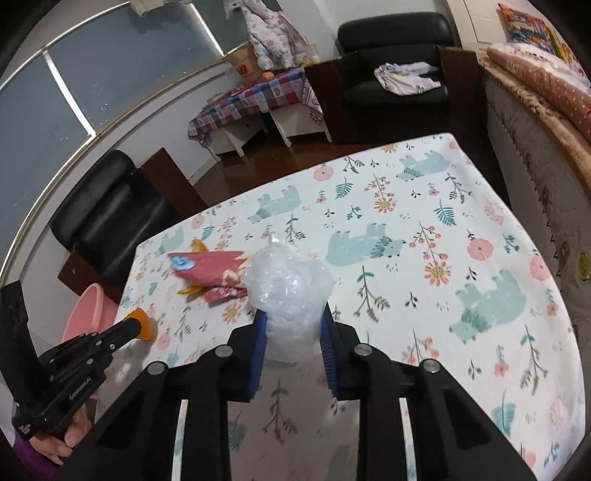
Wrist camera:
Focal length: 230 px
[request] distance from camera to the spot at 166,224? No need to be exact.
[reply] about 109 cm
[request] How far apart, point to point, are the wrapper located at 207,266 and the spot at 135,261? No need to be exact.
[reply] about 24 cm
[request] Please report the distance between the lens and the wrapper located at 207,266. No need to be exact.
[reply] about 19 cm
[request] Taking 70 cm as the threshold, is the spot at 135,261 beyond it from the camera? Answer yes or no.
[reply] no
